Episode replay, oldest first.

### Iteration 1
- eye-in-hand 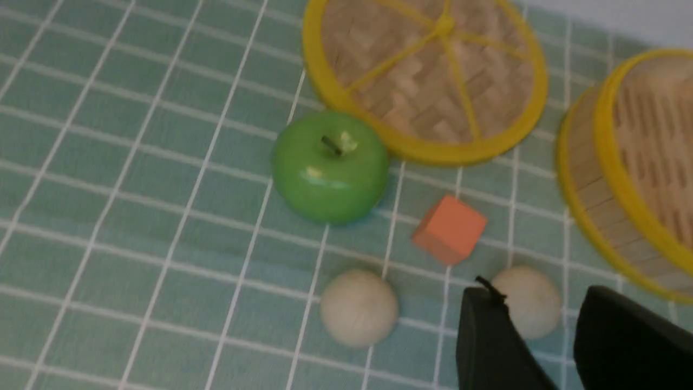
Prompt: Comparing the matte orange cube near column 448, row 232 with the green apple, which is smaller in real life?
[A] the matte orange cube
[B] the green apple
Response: A

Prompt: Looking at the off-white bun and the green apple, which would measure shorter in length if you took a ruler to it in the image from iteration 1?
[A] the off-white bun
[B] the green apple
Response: A


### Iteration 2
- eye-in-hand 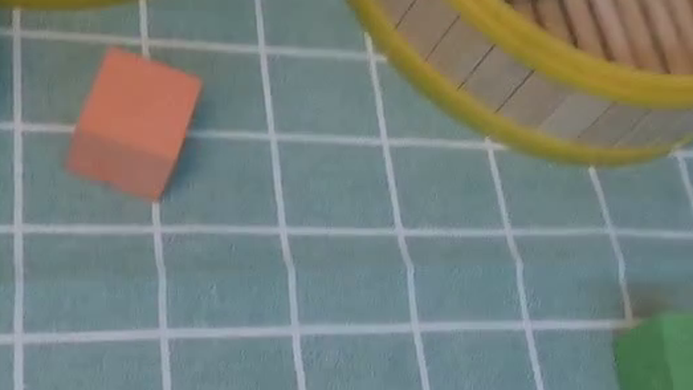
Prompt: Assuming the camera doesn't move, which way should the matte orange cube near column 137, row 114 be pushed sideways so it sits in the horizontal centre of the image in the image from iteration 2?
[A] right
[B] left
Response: A


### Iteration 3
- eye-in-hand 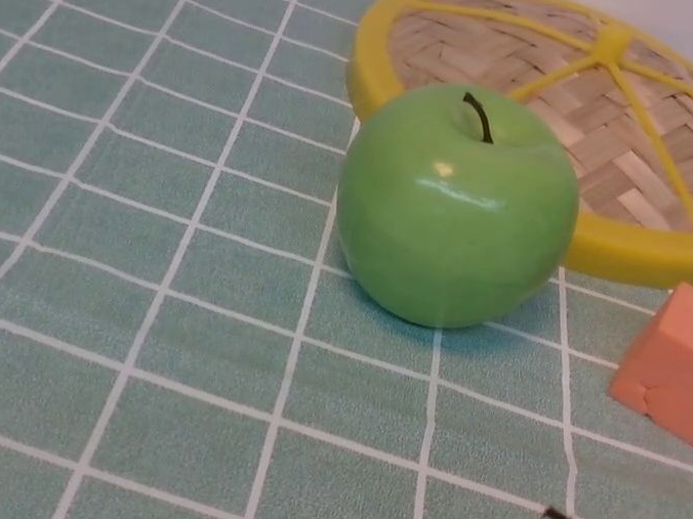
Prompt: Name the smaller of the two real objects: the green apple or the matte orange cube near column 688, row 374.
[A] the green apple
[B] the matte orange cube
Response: B

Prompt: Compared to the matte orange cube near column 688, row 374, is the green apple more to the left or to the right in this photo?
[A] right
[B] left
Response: B

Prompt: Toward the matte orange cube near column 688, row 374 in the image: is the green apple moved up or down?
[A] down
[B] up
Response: A

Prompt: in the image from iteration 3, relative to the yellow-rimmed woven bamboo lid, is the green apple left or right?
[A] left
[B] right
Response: A

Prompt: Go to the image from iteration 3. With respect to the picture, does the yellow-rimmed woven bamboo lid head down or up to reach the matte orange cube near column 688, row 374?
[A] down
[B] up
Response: A

